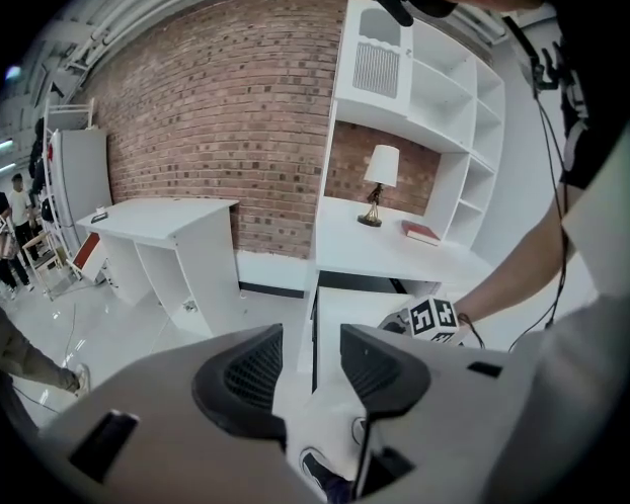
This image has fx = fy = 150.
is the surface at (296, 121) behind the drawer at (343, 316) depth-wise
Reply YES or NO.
YES
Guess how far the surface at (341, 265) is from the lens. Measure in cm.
Estimated at 38.2 cm.
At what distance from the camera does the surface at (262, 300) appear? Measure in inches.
That's 48.7 in.
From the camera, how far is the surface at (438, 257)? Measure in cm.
Depth: 54.4 cm.
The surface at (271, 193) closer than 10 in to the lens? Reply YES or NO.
NO
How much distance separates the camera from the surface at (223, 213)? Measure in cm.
It's about 82.5 cm away.
